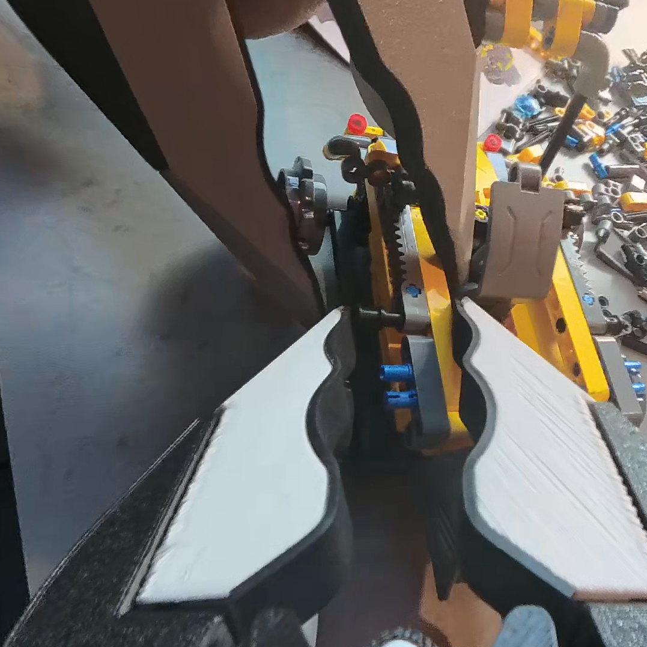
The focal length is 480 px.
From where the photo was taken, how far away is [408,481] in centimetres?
16.8

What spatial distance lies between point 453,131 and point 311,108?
5.74 inches

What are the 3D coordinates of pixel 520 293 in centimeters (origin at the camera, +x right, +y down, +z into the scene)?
(6.2, -0.9, 14.3)

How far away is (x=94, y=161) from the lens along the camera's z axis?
21.6 centimetres

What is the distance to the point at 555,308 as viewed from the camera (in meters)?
0.152

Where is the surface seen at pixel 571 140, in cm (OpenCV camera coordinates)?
(14.8, -10.7, 27.3)

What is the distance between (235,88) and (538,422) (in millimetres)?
96

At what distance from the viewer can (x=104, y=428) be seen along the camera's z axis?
0.165 metres

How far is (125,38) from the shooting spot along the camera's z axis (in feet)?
0.361

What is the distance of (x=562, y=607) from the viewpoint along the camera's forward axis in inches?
2.19

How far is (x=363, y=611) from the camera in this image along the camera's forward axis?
147mm

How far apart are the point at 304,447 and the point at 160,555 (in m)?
0.027

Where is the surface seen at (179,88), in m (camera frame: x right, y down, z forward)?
(-0.029, -0.049, 0.115)

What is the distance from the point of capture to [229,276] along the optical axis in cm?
19.9

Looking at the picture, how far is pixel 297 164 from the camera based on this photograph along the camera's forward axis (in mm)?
183
